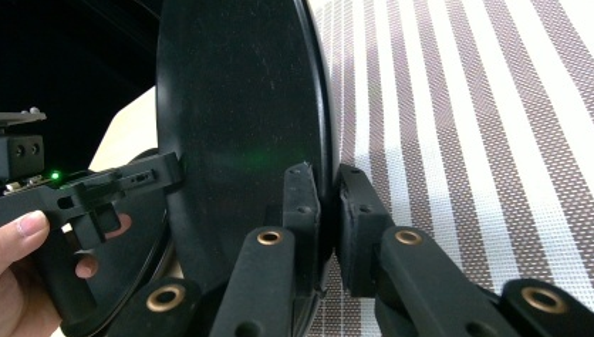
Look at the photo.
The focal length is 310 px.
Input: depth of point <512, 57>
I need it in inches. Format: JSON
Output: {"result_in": 7.3}
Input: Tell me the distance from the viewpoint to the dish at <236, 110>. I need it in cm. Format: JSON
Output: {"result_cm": 18.8}
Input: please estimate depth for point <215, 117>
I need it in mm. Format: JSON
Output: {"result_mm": 209}
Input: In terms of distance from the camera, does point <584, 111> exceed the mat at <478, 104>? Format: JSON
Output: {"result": false}
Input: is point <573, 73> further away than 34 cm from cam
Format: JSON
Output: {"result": false}
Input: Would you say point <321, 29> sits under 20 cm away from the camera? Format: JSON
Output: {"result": false}
